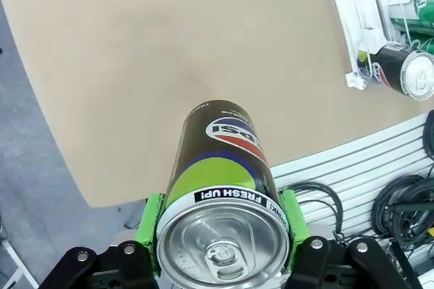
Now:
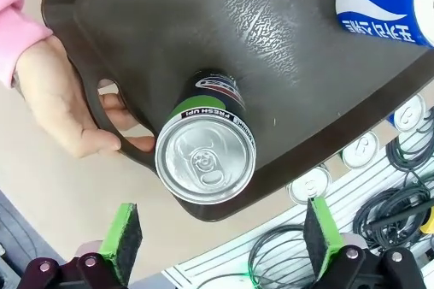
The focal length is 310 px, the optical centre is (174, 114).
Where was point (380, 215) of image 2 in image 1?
[402, 199]
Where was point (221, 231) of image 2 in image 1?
[274, 149]
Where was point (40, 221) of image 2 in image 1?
[51, 89]
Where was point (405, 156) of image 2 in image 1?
out of view
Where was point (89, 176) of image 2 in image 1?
[144, 37]
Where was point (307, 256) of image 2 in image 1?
[320, 228]
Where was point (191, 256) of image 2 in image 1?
hidden
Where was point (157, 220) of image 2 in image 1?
hidden
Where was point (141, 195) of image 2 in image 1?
[200, 76]
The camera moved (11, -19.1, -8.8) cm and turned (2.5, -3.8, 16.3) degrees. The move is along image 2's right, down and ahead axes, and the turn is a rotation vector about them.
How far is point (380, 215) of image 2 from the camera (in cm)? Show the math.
Same point in image 1: (402, 199)
Lens distortion: too large to triangulate
Depth ≈ 63.0 cm
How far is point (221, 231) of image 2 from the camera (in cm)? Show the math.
Same point in image 1: (274, 149)
Lens distortion: too large to triangulate
Depth ≈ 53.6 cm
